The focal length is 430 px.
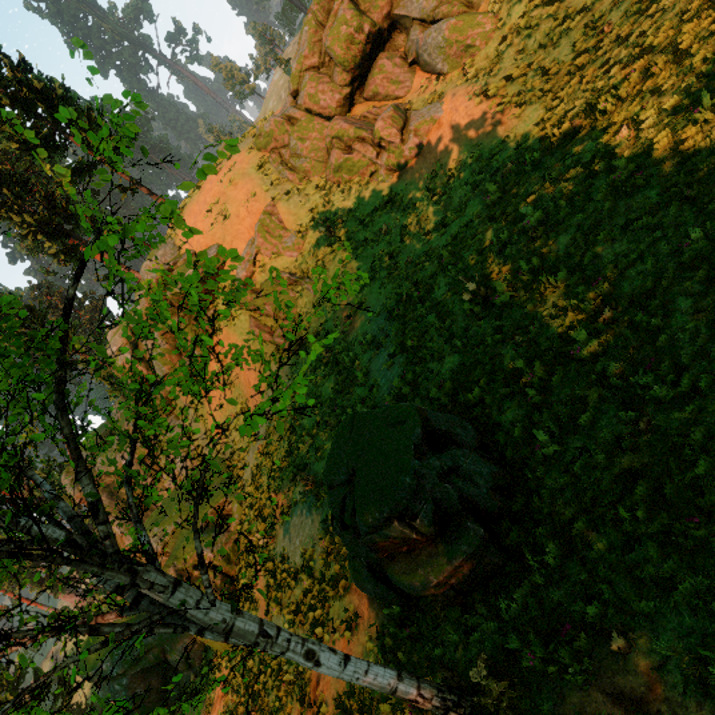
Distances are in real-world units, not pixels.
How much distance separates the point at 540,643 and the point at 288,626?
26.5ft

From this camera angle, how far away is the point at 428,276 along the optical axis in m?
13.6

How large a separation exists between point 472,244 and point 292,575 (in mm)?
10902

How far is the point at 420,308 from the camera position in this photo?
12787mm

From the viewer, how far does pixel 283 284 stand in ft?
17.5

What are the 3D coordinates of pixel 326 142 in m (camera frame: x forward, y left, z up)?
(17.84, 1.32, 8.68)

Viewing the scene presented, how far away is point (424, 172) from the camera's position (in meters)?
15.3

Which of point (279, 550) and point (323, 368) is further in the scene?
point (323, 368)

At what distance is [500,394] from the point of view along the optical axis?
9141 mm

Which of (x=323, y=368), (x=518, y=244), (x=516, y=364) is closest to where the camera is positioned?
(x=516, y=364)

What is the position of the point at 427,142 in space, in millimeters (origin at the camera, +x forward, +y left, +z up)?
(15438, -2394, 7437)

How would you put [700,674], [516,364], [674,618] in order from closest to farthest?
1. [700,674]
2. [674,618]
3. [516,364]

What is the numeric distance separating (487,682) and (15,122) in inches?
315

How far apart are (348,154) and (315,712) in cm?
1796

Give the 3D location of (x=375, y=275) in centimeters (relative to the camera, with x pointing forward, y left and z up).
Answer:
(1578, -62, 294)

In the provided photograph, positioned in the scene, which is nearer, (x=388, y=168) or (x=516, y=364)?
(x=516, y=364)

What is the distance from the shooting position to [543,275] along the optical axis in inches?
362

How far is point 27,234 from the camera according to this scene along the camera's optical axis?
2999 cm

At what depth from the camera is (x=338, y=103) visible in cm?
1856

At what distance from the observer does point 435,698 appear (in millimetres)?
6141

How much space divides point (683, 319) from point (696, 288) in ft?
1.75

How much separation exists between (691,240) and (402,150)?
10878mm

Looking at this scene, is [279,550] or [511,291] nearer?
[511,291]
